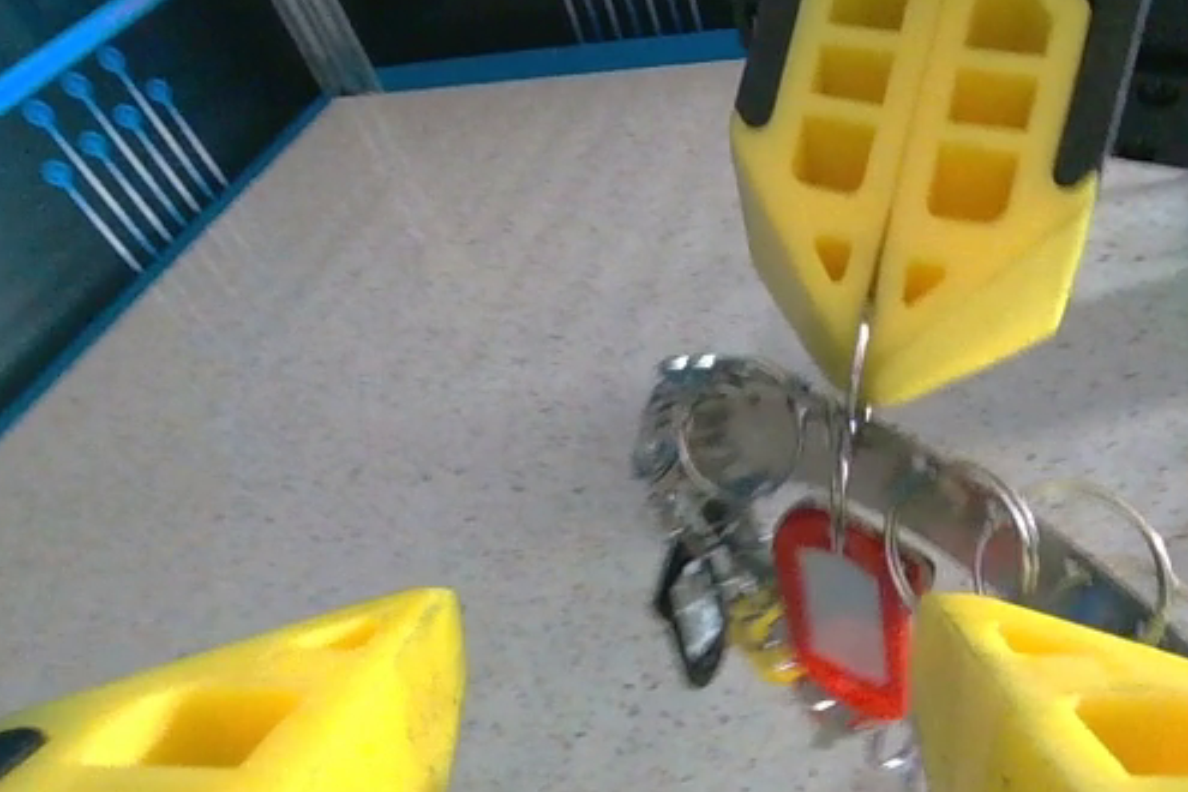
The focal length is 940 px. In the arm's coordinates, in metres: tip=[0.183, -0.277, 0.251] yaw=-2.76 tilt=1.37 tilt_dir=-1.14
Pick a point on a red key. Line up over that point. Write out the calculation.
Red key: at (841, 606)
Where the gripper would land: below the image
Offset right in the image: about 0.014 m
Offset up in the image: about 0.026 m
Image right, in the arm's axes = (cos(yaw), sin(yaw)) = (cos(-2.76), sin(-2.76)) = (-0.928, -0.372)
Image up, in the arm's axes = (-sin(yaw), cos(yaw)) = (0.372, -0.928)
Move = offset right * image right + offset up * image up = 0.014 * (-0.928, -0.372) + 0.026 * (0.372, -0.928) = (-0.003, -0.029) m
Goal = tip + move = (0.183, -0.277) + (-0.003, -0.029) = (0.180, -0.306) m
Length of the move = sqrt((-0.003)^2 + (-0.029)^2) = 0.029 m
Lined up before moving (within 0.02 m)? 0.029 >= 0.02, so no
